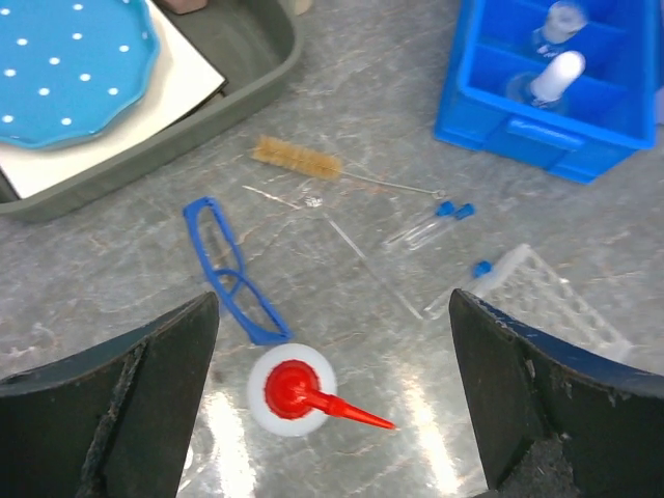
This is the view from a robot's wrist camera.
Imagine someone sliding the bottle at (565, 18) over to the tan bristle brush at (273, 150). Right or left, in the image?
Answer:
left
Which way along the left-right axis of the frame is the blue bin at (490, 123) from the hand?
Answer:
right
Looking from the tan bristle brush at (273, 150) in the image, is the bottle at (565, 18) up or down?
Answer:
up
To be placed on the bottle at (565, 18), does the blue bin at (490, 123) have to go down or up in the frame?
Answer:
up
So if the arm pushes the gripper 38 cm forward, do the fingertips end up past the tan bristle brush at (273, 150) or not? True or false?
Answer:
true
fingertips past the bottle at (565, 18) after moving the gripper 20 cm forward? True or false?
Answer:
false
